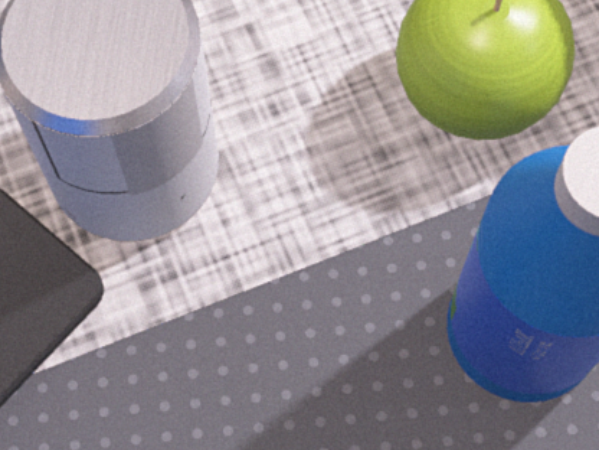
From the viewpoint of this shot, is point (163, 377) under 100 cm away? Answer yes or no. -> Yes.
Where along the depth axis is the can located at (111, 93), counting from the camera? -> Approx. 41.0 cm.
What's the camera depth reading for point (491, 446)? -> Approx. 47.7 cm.
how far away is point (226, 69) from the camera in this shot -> Approx. 53.8 cm.
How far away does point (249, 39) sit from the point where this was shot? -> Approx. 54.4 cm.
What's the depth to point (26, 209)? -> Approx. 50.6 cm.
